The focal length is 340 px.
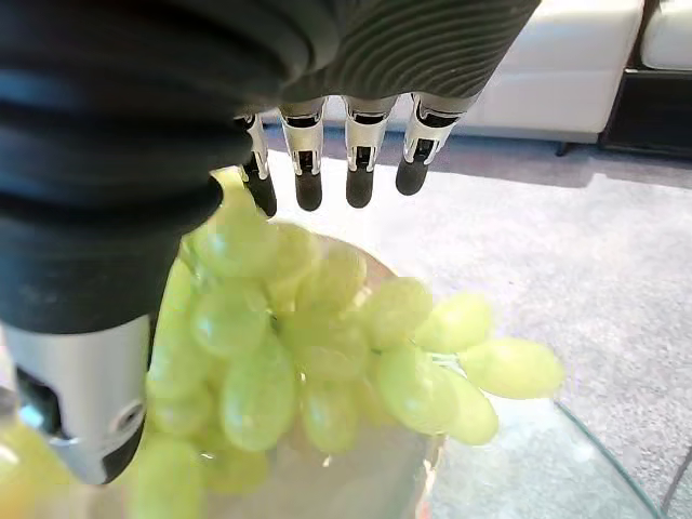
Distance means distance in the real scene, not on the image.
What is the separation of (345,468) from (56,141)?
5.87 inches

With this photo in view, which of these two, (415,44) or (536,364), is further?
(536,364)

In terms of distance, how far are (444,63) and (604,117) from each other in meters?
1.05

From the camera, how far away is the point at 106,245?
0.05m

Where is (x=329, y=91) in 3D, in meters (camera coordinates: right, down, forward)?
(0.000, -0.053, 0.097)

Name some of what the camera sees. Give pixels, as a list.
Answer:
- grapes (323, 345)
- white sofa (562, 65)

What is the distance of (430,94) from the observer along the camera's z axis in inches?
4.14

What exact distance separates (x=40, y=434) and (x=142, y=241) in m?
0.05

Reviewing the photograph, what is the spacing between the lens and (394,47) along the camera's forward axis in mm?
81

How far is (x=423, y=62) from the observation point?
0.283ft

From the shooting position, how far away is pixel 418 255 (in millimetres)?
816

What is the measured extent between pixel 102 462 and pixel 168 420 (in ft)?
0.20

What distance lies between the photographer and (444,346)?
0.531 feet

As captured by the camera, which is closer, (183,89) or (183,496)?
(183,89)

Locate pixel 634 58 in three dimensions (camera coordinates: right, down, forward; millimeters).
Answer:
(665, -477, 727)

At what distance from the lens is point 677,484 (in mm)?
465

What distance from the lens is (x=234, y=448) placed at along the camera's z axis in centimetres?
13.8

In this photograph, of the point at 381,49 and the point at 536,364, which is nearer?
the point at 381,49
